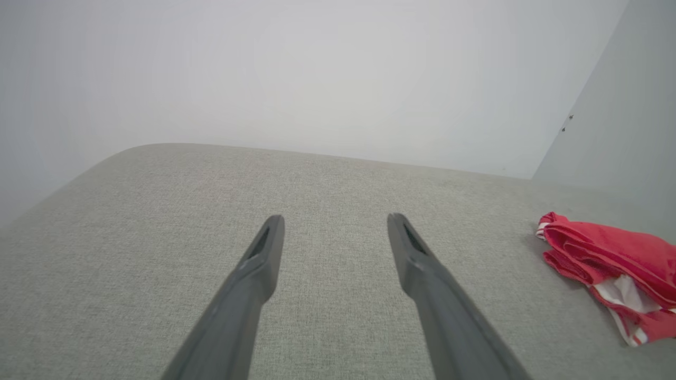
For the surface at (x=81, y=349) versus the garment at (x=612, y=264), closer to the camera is the surface at (x=81, y=349).
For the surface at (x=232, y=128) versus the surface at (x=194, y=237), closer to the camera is the surface at (x=194, y=237).
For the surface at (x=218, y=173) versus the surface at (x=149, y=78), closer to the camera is the surface at (x=218, y=173).
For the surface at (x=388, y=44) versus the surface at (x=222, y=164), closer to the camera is the surface at (x=222, y=164).
